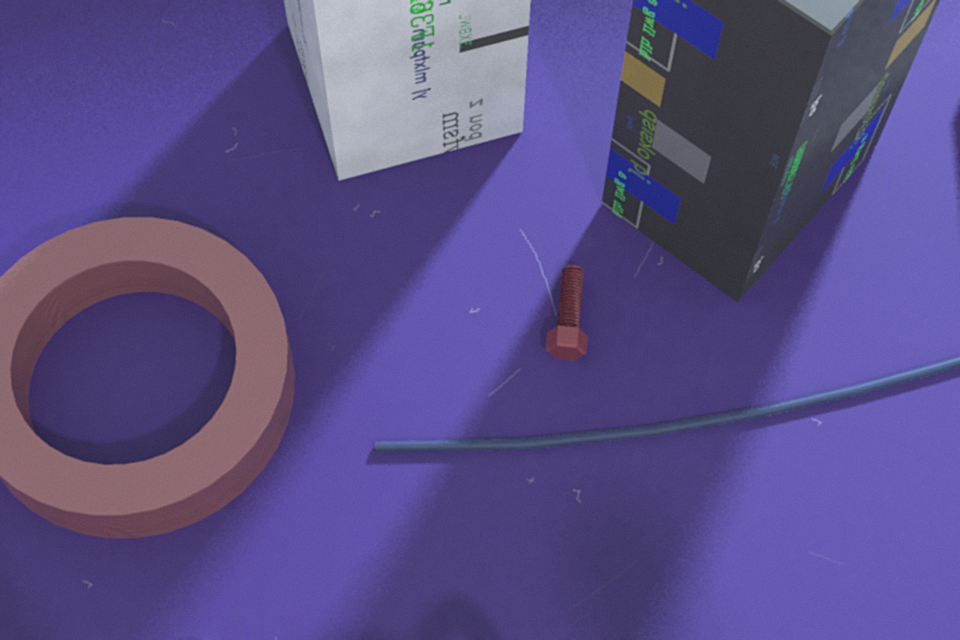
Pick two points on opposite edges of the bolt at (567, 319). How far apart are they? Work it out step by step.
Actual span ≈ 3.5 cm
Edges: (565, 359), (572, 265)
Apparent span = √((572 - 565)² + (359 - 265)²) = 94 px
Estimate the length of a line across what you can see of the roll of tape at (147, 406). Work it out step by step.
Actual span ≈ 11.2 cm
Edges: (147, 217), (147, 535)
Apparent span = 535 - 217 = 318 px
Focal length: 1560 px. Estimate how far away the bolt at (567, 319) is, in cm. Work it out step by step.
Depth = focal length × actual span / apparent span = 1560 × 3.5 / 94 = 58.1 cm
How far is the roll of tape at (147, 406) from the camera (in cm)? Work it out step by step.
Depth = focal length × actual span / apparent span = 1560 × 11.2 / 318 = 54.9 cm
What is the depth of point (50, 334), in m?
0.56
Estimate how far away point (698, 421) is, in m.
0.54
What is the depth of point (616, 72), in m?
0.61
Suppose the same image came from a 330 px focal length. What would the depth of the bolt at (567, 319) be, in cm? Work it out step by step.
Depth = focal length × actual span / apparent span = 330 × 3.5 / 94 = 12.3 cm
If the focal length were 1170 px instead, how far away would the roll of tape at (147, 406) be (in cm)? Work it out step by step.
Depth = focal length × actual span / apparent span = 1170 × 11.2 / 318 = 41.2 cm
